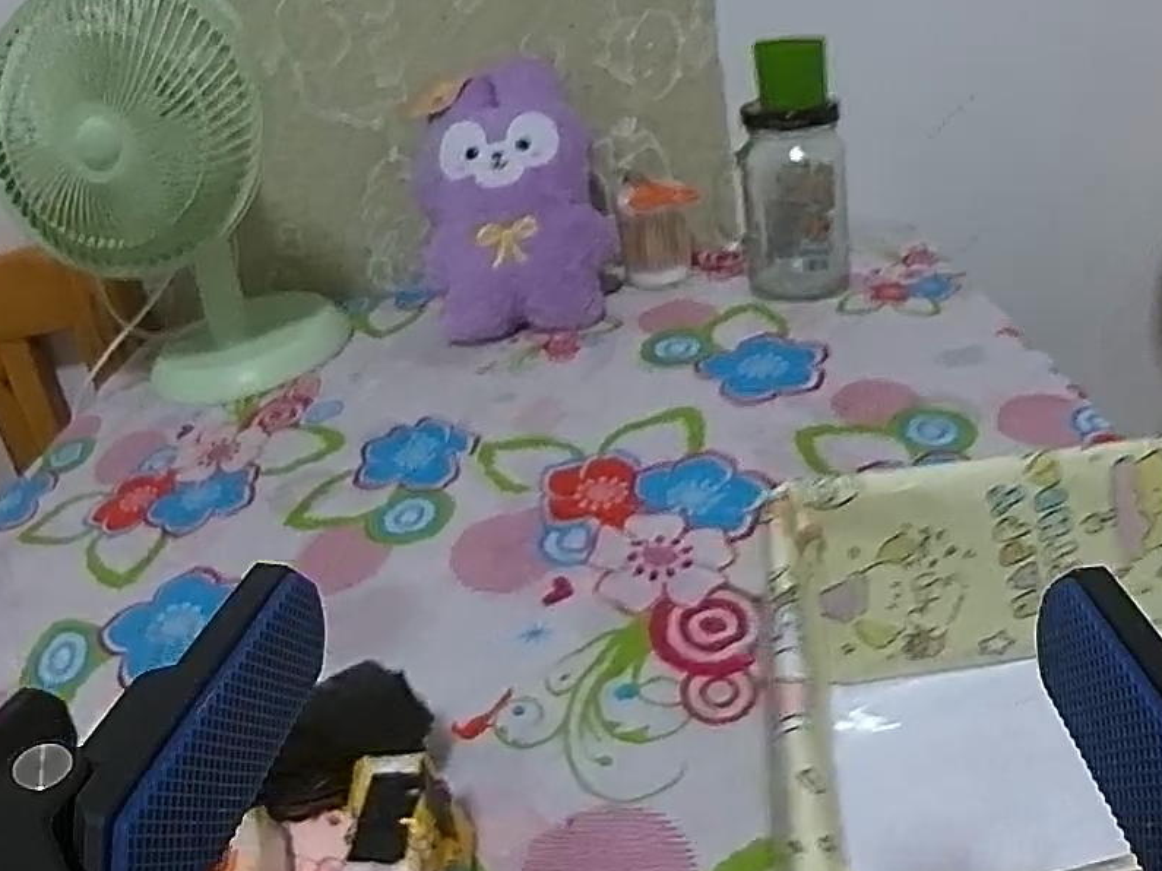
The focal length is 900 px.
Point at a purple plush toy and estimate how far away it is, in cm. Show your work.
Pixel: (519, 247)
Endpoints: (425, 211), (590, 187)
Size in the image = √((590 − 425)² + (211 − 187)²) = 167 px
True size ≈ 12.4 cm
Distance from the camera = focal length × true size / size in the image = 900 × 12.4 / 167 = 66.8 cm
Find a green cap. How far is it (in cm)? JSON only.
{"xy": [787, 62], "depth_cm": 59.6}
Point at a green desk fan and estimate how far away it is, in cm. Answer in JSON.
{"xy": [120, 108], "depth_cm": 47.0}
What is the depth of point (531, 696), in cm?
32.7
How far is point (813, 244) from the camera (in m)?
0.64
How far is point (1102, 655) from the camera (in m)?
0.09
